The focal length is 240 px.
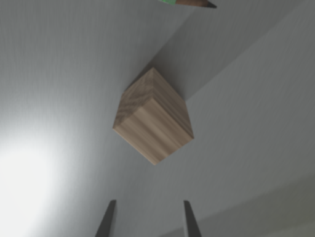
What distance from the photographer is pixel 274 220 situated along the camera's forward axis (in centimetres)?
34.1

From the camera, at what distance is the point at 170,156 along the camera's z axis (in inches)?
11.05

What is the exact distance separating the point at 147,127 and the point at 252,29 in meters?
0.13

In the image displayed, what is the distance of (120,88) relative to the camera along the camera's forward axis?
23.7 cm

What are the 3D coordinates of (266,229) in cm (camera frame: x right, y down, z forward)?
(16.0, 16.3, 35.2)

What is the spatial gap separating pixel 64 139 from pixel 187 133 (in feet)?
0.50

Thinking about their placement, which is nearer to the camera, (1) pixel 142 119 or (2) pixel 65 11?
(1) pixel 142 119

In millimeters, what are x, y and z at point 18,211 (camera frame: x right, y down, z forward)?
(-191, 127, 327)

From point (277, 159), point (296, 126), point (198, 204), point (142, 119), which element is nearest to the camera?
point (142, 119)

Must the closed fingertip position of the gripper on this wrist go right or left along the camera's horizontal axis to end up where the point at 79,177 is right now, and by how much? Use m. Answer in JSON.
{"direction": "left", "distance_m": 0.092}

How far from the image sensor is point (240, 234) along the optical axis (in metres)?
0.36

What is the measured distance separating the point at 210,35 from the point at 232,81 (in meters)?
0.05

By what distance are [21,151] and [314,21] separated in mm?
324

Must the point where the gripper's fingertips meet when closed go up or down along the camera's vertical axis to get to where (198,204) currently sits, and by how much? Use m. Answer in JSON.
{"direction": "down", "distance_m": 0.065}

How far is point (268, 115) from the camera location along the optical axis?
10.00 inches

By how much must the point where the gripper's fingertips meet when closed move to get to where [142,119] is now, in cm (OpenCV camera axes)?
(-0.7, -4.9, 4.1)

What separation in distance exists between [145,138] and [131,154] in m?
0.10

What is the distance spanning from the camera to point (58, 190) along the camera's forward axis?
308 mm

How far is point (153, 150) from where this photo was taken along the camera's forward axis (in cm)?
19.3

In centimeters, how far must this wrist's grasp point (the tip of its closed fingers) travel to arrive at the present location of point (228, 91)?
14.8

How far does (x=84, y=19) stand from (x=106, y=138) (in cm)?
12.3

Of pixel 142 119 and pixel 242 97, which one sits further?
pixel 242 97

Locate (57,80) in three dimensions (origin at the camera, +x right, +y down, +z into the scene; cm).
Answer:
(-9.8, -3.7, 23.2)

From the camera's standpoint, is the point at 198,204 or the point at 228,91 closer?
the point at 228,91

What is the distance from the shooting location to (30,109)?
24.8 cm

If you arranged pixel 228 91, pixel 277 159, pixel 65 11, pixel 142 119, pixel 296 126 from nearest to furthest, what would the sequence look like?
pixel 142 119 < pixel 65 11 < pixel 228 91 < pixel 296 126 < pixel 277 159

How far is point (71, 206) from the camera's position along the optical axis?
32.3 cm
